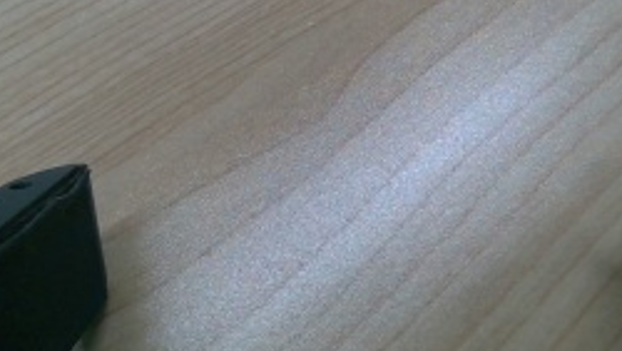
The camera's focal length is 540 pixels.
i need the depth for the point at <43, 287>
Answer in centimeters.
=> 7.0 cm
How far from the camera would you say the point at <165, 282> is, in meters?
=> 0.097 m
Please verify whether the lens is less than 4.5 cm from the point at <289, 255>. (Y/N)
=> N
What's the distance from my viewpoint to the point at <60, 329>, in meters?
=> 0.075 m
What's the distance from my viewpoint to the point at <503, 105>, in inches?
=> 4.3 in
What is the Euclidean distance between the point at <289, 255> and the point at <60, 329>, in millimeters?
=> 39 mm
